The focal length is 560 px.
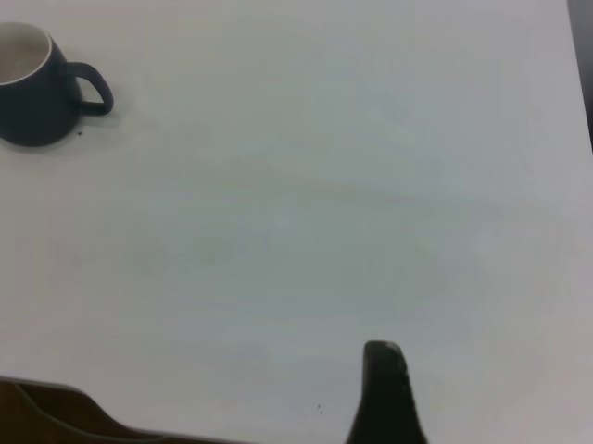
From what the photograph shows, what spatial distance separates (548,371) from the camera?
464 mm

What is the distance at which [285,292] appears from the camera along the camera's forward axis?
49.2cm

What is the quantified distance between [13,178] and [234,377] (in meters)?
0.291

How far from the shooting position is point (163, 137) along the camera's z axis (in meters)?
0.572

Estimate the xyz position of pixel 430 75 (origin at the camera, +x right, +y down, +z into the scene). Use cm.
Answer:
(15.2, -16.6, 62.0)

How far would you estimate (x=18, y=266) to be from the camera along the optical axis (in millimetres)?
500

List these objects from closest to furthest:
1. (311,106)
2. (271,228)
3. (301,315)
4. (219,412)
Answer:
(219,412) → (301,315) → (271,228) → (311,106)

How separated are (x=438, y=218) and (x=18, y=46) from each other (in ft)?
1.406

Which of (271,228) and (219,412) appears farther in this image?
(271,228)

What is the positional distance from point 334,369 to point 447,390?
0.091m

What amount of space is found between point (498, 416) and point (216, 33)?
0.487 metres

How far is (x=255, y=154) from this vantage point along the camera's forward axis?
0.564 m

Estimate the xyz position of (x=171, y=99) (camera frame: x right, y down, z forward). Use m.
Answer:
(-0.126, -0.135, 0.596)

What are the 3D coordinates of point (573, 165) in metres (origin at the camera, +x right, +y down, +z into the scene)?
(0.280, -0.061, 0.565)

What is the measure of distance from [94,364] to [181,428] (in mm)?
89

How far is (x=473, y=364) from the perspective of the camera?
1.528 feet

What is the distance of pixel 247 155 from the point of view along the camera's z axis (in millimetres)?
563

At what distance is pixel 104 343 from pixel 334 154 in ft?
0.915

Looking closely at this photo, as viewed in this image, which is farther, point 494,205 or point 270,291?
point 494,205

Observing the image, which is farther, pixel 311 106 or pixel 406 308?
pixel 311 106

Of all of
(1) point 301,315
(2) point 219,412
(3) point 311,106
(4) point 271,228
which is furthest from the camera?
(3) point 311,106

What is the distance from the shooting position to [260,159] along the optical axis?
561mm

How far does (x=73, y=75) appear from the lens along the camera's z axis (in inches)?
20.44
